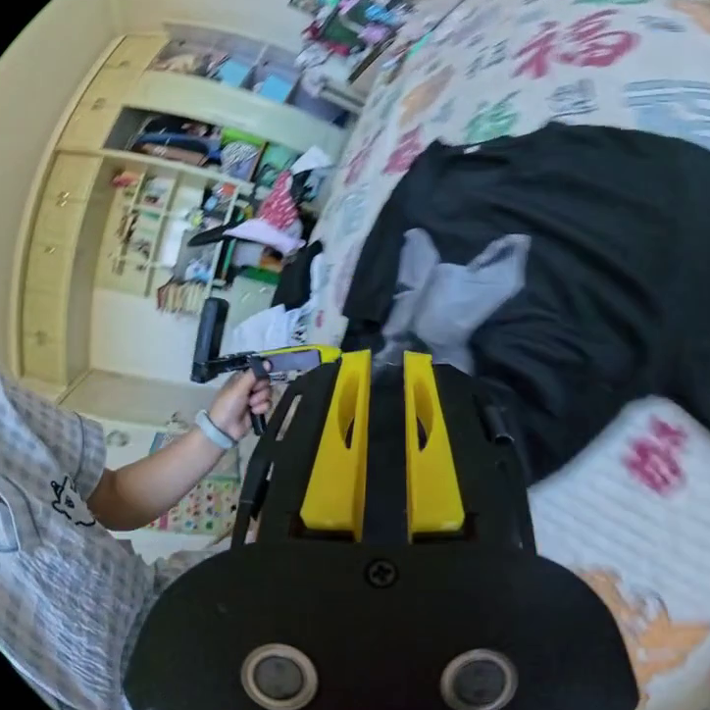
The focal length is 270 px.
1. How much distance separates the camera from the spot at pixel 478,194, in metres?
0.272 m
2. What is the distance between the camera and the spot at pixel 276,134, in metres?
1.827 m
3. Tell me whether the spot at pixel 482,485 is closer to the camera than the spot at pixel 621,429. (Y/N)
Y
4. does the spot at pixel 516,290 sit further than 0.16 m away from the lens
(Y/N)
Y
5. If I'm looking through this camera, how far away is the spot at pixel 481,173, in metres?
0.268 m
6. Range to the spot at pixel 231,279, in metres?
2.204 m
